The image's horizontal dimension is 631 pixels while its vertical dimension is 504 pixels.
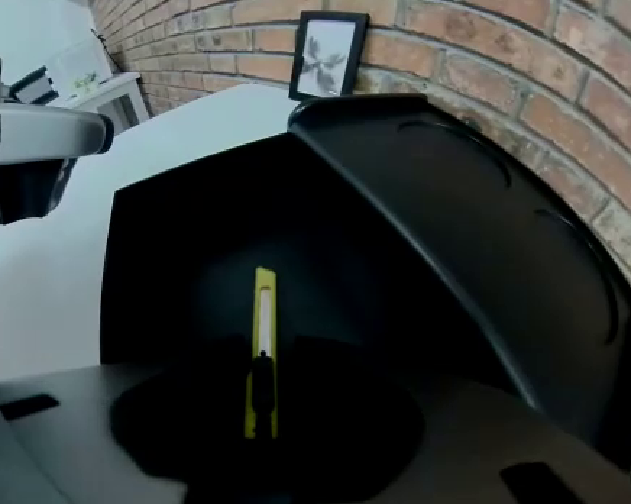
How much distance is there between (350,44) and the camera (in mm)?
240

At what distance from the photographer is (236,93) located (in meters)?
0.355

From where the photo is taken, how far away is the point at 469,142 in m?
0.137

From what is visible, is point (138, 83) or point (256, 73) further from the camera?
point (138, 83)

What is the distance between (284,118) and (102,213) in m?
0.285

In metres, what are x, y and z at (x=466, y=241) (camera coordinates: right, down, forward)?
(0.065, -0.004, 0.087)

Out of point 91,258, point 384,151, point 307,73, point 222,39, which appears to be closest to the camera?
point 384,151

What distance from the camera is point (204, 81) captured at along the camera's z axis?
0.473 m

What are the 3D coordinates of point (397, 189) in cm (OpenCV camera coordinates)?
(3.9, -2.9, 10.0)

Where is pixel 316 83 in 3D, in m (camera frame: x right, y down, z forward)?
(0.011, -0.271, 0.298)

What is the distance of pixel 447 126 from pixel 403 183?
97 millimetres

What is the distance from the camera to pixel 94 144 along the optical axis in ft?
0.236

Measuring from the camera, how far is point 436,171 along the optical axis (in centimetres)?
11.2

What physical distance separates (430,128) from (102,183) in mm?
364

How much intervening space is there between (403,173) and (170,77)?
0.921 m

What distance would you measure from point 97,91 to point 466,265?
1261 millimetres

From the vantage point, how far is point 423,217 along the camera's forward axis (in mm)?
92

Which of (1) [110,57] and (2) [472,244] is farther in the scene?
(1) [110,57]

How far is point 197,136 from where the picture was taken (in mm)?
254

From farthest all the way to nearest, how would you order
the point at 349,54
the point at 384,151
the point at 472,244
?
the point at 349,54 > the point at 384,151 > the point at 472,244

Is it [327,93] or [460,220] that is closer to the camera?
[460,220]

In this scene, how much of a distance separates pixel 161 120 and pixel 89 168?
0.151 m

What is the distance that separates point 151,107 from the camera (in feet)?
2.532
